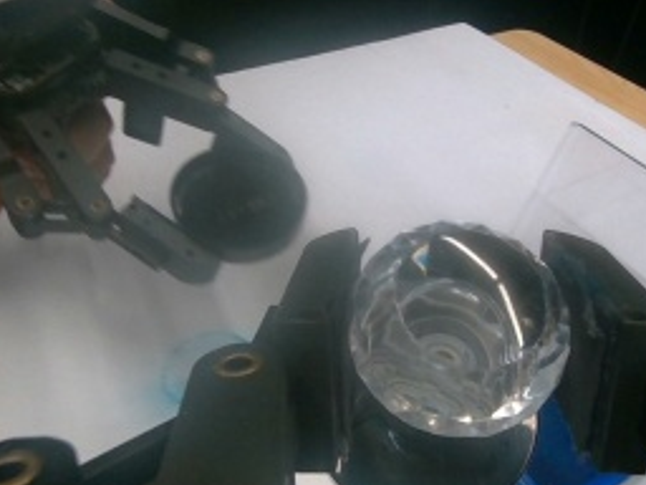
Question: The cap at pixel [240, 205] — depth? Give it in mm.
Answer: Its depth is about 229 millimeters.

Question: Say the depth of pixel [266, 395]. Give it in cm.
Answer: 6.6 centimeters from the camera.

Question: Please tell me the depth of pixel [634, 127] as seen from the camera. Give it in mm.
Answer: 431 millimeters.

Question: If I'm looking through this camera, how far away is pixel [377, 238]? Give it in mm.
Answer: Its depth is about 343 millimeters.

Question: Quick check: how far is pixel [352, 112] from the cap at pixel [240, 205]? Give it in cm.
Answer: The distance is about 25.4 centimeters.

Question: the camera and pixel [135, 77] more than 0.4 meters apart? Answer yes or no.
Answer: no

